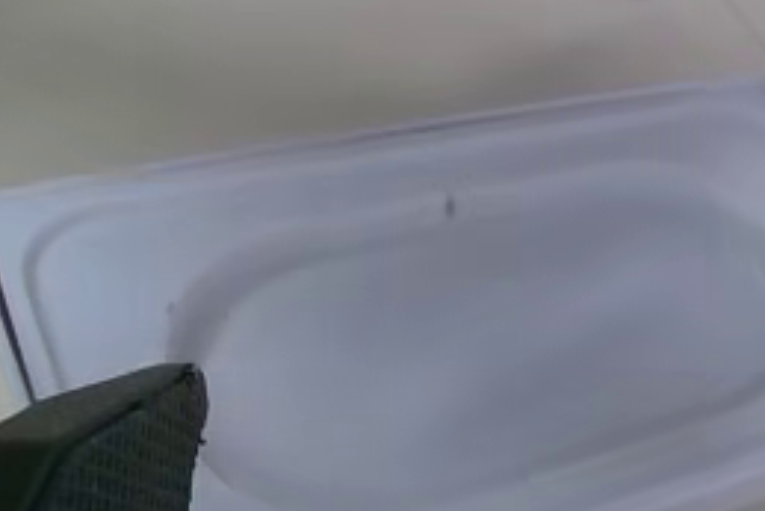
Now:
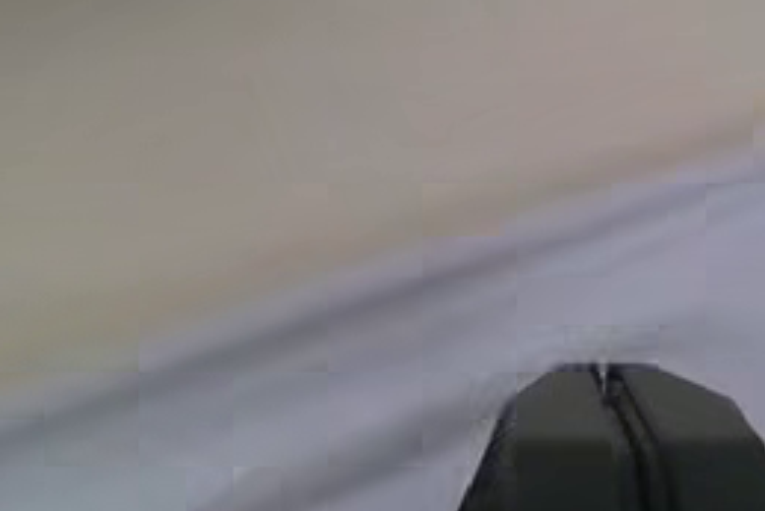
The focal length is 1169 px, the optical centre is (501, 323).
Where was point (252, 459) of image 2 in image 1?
[315, 230]
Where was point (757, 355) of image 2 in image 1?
[684, 206]
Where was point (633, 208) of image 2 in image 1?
[604, 107]
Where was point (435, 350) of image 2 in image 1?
[447, 180]
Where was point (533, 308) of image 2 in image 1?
[520, 162]
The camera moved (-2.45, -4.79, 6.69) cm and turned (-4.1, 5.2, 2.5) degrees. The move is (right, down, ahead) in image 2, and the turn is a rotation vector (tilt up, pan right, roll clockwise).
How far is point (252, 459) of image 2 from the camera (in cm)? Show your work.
In image 1: (315, 230)
Lens distortion: small
With the camera's turn undone = (315, 230) rotated by (4.1, -5.2, -2.5) degrees = (196, 153)
Parallax in y = 153 - 459 = -306 px
Pixels from centre = 153 - 323 = -170 px
Depth = (focal length · move down - pixels from centre · move ahead) / parallax = (1169 · (-4.79) - (-170) · 6.69) / (-306) = (-5599.51 - (-1137.3)) / (-306) = -4462.21 / (-306) = 14.6 cm
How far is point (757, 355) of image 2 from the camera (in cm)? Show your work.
In image 1: (684, 206)
Lens distortion: small
With the camera's turn undone = (684, 206) rotated by (4.1, -5.2, -2.5) degrees = (571, 117)
Parallax in y = 117 - 355 = -238 px
Pixels from centre = 117 - 323 = -206 px
Depth = (focal length · move down - pixels from centre · move ahead) / parallax = (1169 · (-4.79) - (-206) · 6.69) / (-238) = (-5599.51 - (-1378.14)) / (-238) = -4221.37 / (-238) = 17.7 cm
